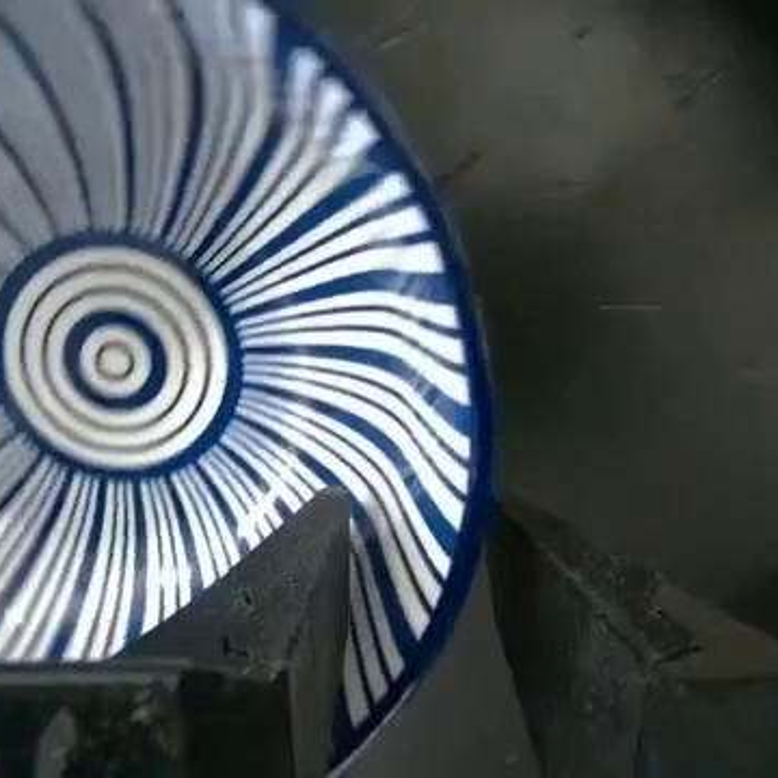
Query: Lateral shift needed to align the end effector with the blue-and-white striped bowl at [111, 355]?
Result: Left: 0.054 m
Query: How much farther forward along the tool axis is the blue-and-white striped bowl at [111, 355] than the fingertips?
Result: 0.024 m
